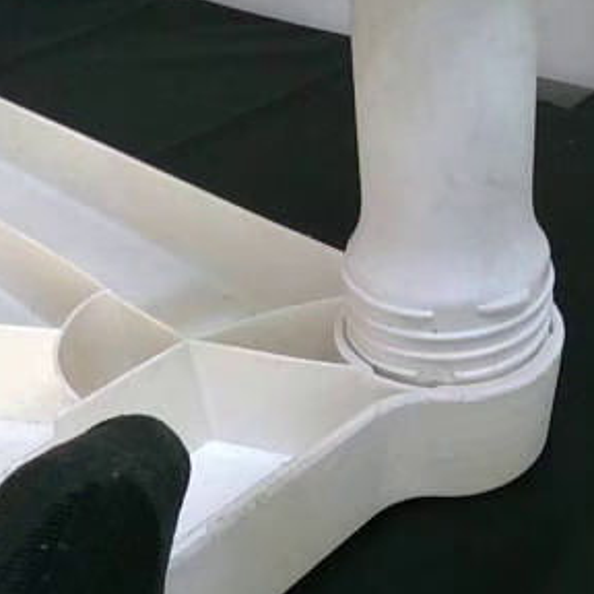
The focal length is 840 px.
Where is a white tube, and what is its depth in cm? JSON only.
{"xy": [450, 271], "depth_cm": 19.3}
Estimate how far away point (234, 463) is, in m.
0.217
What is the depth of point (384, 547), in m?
0.212
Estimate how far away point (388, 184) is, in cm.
18.7
